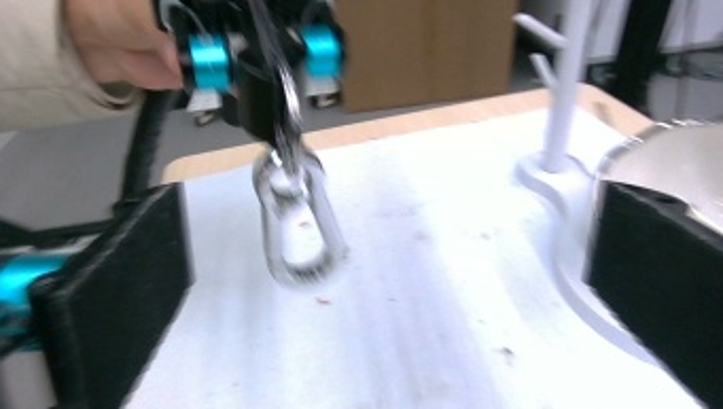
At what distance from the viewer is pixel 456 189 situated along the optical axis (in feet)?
1.517

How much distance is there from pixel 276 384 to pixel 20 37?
260 mm

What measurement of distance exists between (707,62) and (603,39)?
0.637m

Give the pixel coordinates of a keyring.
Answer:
(297, 210)

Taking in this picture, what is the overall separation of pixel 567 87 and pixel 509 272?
16.7 cm

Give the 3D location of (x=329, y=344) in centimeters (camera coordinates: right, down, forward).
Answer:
(-2.3, 9.9, 33.0)

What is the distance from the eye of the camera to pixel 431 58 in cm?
192.2

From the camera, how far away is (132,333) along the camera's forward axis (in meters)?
0.071

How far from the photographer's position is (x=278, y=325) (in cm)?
34.7

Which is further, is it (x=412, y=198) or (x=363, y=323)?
(x=412, y=198)

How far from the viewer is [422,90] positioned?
2010 millimetres

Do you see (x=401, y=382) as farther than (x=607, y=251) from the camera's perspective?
Yes

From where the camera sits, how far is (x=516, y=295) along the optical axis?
0.352 meters

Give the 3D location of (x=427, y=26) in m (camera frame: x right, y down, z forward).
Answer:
(0.262, -0.715, 1.834)

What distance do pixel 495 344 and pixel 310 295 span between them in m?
0.141

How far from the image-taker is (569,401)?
0.286m

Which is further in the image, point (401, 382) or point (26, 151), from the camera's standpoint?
point (26, 151)

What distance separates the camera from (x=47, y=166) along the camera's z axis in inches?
74.50
